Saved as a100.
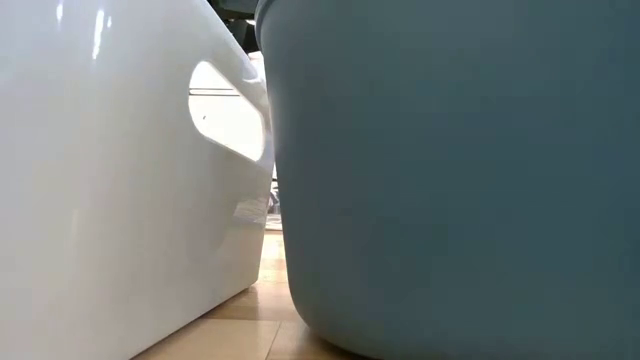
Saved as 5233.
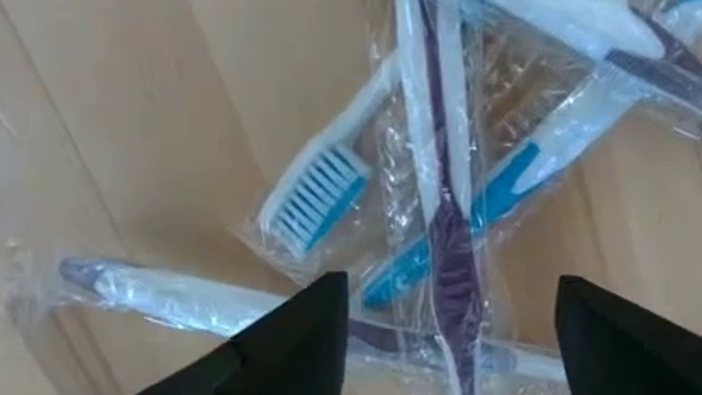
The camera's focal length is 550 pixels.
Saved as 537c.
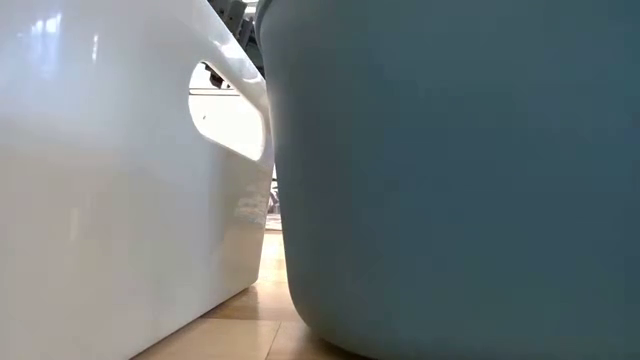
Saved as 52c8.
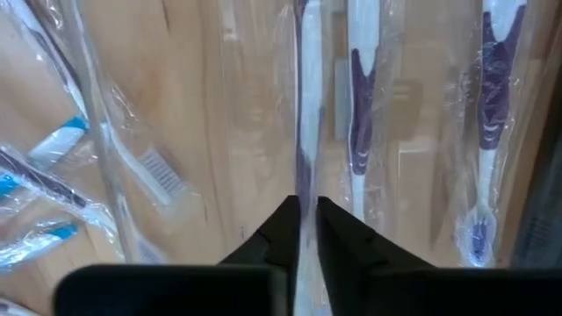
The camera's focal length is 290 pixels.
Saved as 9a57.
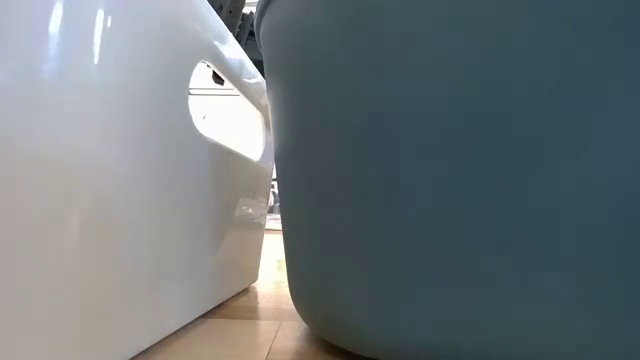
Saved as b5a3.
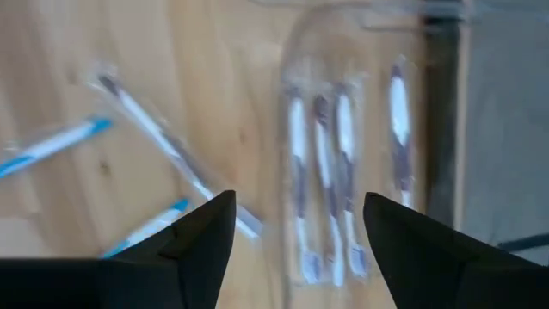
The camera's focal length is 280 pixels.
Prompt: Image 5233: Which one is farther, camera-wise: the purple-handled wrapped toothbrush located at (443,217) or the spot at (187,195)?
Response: Comparing the purple-handled wrapped toothbrush located at (443,217) with the spot at (187,195), the object at greater depth is the spot at (187,195).

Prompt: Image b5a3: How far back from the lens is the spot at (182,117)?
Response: Along the camera's viewing axis, the spot at (182,117) is 23.7cm out.

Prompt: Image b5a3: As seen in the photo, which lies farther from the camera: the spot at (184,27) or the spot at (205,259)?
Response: Of the spot at (184,27) and the spot at (205,259), the one with the larger depth is the spot at (184,27).

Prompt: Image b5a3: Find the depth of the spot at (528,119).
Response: The camera depth at the spot at (528,119) is 29.5cm.

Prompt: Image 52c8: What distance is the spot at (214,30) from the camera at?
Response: Along the camera's viewing axis, the spot at (214,30) is 13.9cm out.

